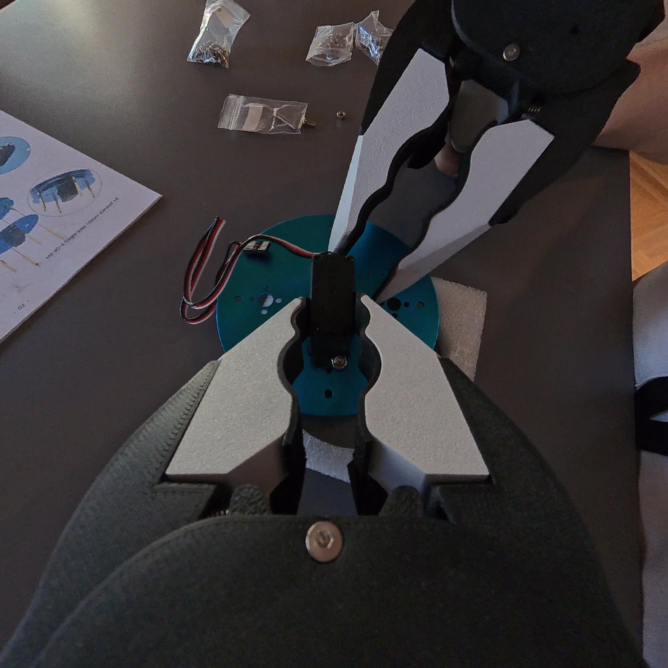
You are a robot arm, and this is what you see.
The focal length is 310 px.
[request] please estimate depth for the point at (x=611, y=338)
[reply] It's about 18.1 centimeters away.
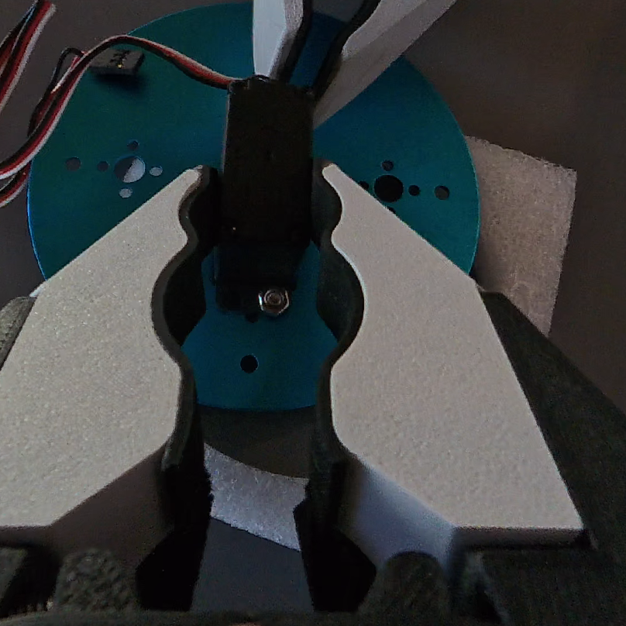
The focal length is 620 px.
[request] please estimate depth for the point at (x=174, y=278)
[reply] It's about 9.9 centimeters away.
